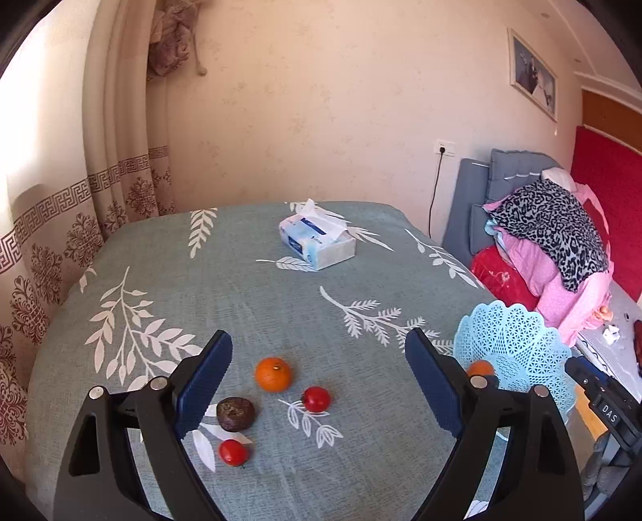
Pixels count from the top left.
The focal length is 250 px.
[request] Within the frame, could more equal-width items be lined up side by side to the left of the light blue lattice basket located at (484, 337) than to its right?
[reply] Yes
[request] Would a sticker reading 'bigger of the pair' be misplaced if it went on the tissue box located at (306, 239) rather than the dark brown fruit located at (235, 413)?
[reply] No
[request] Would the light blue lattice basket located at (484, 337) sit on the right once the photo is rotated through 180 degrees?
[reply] No
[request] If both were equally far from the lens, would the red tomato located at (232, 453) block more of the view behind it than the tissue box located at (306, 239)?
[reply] No
